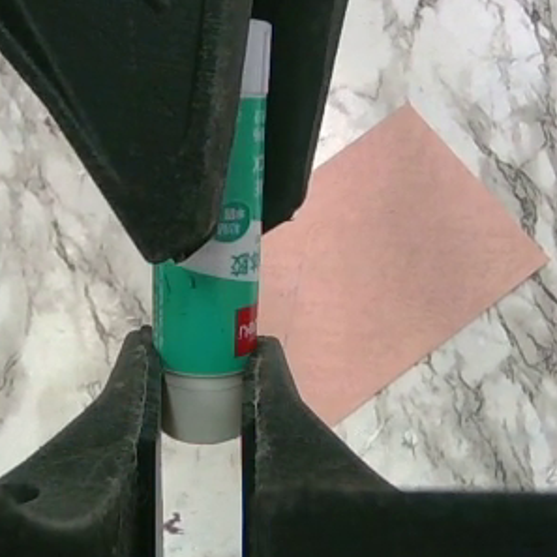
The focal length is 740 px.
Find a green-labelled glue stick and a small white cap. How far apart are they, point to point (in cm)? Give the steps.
Green-labelled glue stick: pixel (207, 297), depth ≈ 12.3 cm
Small white cap: pixel (201, 406), depth ≈ 12.7 cm
Offset across the image ≈ 1.9 cm
Depth offset = 12.7 - 12.3 = 0.4 cm
Straight-line distance = √(offset across the image² + depth offset²) = √(1.9² + 0.4²) = 1.9 cm
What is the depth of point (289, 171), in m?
0.136
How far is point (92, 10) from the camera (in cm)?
9.8
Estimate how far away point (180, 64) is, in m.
0.095
